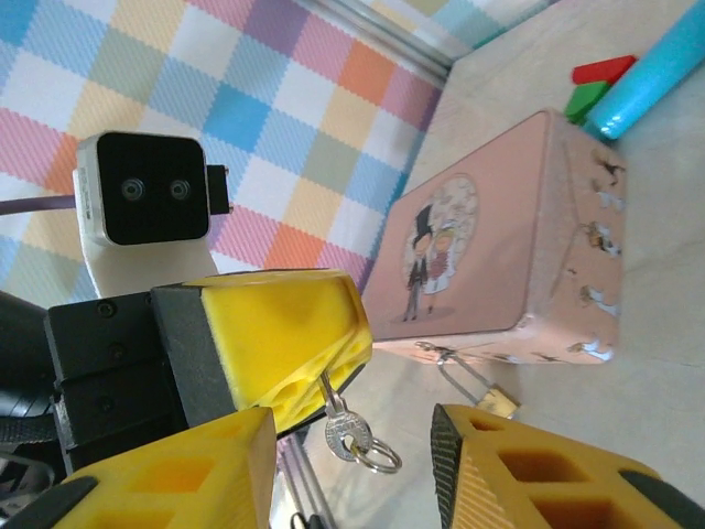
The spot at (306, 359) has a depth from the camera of 0.109 m.
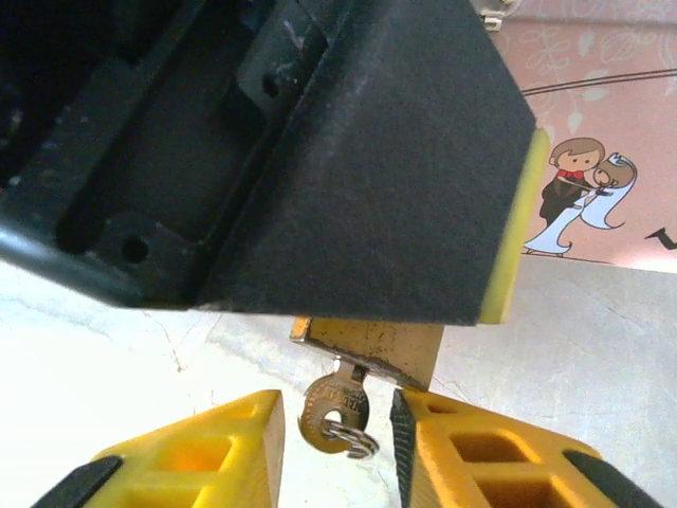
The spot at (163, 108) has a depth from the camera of 0.043 m.
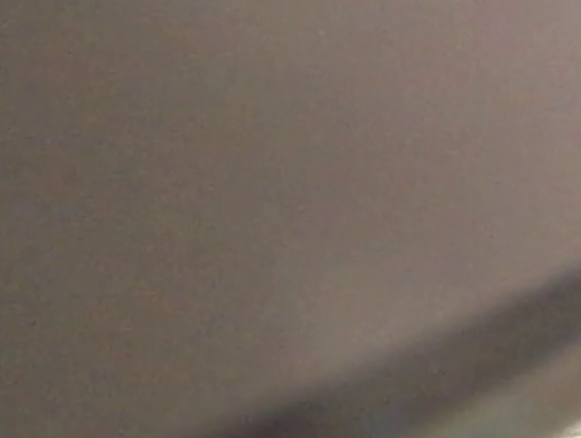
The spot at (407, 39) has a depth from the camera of 0.127 m.
